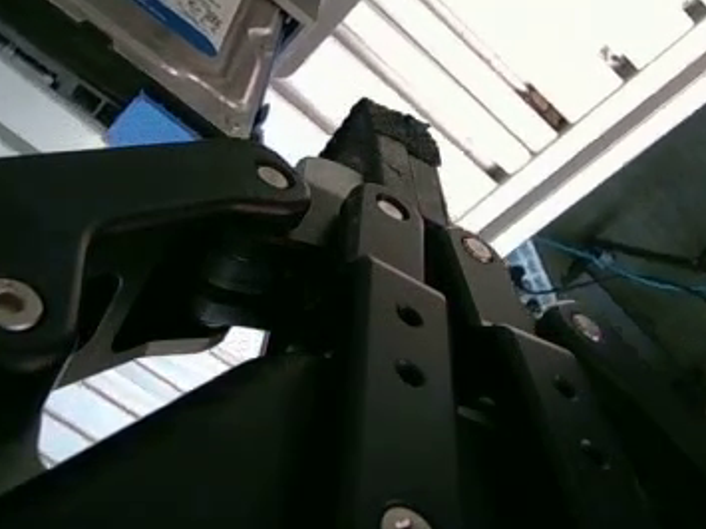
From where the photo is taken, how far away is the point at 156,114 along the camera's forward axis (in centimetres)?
21.1

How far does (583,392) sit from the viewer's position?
0.101 metres

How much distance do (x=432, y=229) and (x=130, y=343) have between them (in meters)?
0.056

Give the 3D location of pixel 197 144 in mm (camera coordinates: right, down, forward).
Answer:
(-23, -18, 113)

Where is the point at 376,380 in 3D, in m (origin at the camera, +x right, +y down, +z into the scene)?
(0.002, 0.012, 0.084)

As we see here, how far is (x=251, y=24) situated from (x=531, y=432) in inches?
8.79

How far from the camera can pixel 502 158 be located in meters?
0.399

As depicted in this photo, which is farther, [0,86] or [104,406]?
[104,406]

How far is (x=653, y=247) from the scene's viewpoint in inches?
56.10

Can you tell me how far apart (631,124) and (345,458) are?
0.352 meters

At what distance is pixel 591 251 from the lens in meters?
1.411

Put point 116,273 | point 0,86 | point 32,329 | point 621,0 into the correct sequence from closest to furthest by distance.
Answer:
point 32,329 < point 116,273 < point 621,0 < point 0,86

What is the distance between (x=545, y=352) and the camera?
0.344 feet

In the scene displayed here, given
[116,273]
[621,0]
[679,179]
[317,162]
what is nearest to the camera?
[116,273]

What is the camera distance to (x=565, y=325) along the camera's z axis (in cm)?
12.2

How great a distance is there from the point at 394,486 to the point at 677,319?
1516mm

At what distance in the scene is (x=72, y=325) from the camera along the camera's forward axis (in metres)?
0.076

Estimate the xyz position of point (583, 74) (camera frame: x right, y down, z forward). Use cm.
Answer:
(11.0, -9.1, 37.1)

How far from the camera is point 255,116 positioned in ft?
0.798

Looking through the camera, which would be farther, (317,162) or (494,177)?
(494,177)

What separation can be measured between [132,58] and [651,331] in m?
1.430

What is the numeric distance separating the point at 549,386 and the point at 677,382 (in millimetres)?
1571

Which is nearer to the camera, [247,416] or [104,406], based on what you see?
[247,416]
